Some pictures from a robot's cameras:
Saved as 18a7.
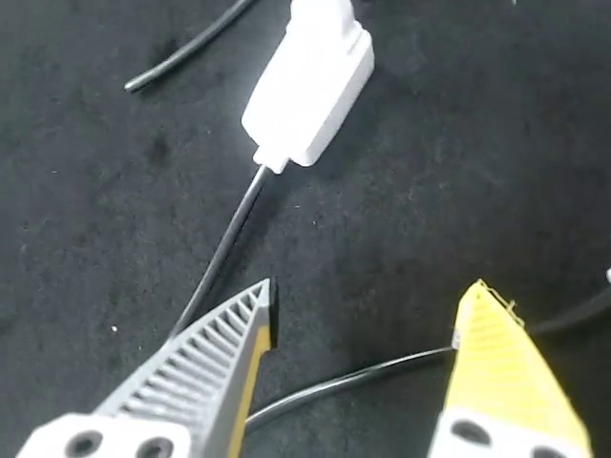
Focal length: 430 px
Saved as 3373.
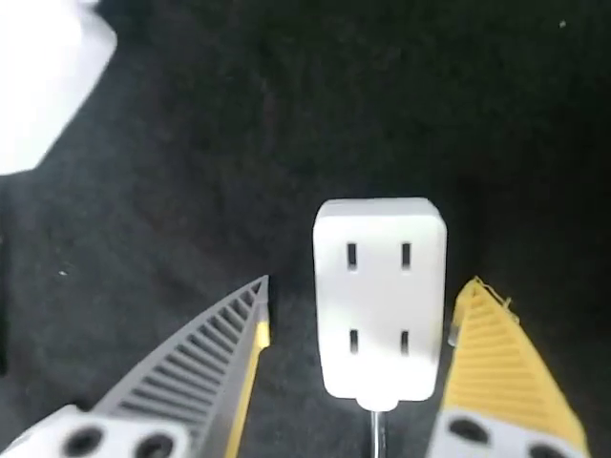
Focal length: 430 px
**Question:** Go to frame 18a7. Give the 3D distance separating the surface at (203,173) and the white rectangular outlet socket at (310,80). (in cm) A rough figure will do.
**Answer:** 6

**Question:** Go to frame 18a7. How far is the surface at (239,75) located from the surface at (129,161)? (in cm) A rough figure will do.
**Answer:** 6

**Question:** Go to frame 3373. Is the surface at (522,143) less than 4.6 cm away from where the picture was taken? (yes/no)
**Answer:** no

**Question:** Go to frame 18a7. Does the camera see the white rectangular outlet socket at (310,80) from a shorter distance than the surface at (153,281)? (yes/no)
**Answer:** yes

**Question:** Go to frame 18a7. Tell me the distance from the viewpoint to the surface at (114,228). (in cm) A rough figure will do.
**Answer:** 18

